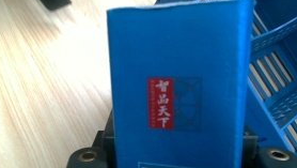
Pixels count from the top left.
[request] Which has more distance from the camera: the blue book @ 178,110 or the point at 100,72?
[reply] point at 100,72
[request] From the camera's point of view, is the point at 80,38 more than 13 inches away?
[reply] no
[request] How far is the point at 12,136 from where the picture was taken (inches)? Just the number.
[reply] 7.5
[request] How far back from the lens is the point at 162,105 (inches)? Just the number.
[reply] 2.5
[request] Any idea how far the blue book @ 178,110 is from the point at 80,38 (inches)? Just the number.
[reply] 8.7
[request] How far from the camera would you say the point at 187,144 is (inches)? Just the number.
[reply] 2.5
